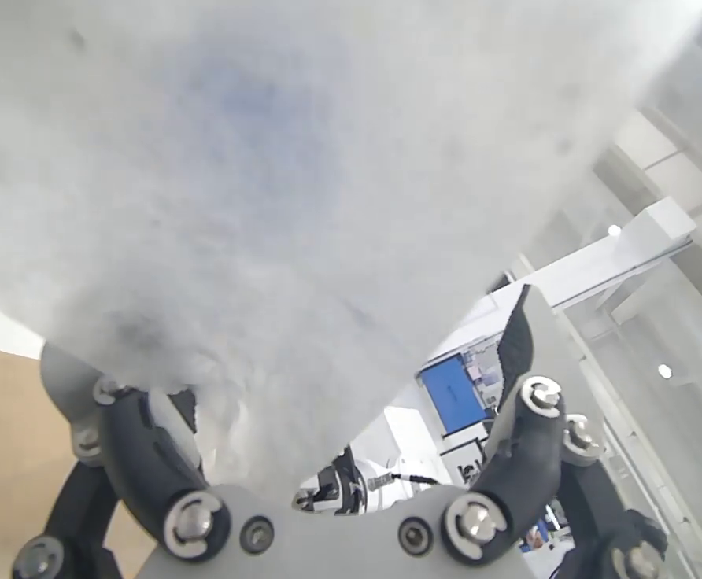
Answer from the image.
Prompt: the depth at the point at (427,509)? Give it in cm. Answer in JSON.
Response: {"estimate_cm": 6.5}

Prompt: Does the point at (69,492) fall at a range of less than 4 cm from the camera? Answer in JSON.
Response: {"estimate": false}

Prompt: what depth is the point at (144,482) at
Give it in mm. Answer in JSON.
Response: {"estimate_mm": 66}

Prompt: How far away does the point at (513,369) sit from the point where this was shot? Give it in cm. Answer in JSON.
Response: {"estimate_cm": 10.1}

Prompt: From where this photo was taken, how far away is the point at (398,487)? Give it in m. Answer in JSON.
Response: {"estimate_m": 0.423}

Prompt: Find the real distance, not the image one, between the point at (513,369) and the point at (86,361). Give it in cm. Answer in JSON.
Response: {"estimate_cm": 10.5}

